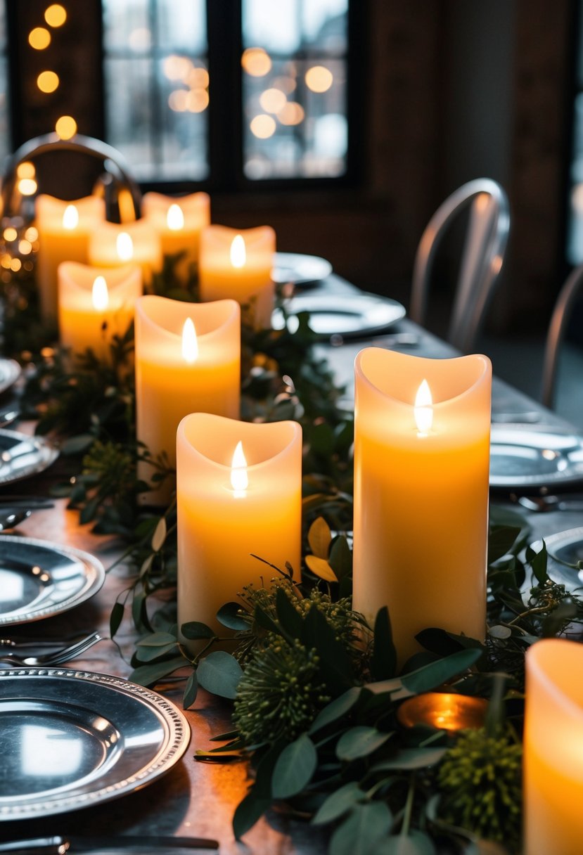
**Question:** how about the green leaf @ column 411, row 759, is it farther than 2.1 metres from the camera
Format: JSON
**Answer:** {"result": false}

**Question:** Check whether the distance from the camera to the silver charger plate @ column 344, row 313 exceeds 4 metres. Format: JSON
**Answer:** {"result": false}

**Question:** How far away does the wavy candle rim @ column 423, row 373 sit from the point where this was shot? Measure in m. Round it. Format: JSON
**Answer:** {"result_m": 1.04}

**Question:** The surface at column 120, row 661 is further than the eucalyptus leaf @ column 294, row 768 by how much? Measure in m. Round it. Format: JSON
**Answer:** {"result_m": 0.20}

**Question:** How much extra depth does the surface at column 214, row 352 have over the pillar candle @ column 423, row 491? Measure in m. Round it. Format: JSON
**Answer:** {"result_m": 0.33}

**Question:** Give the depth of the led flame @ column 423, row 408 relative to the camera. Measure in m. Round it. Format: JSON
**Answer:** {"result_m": 0.96}

